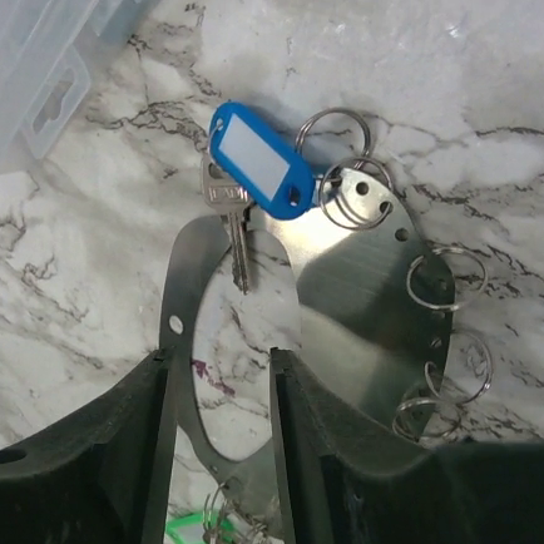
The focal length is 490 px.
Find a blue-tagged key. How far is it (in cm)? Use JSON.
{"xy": [251, 152], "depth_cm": 15.9}
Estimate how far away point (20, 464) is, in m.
0.066
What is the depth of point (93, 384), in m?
0.269
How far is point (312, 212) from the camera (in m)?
0.168
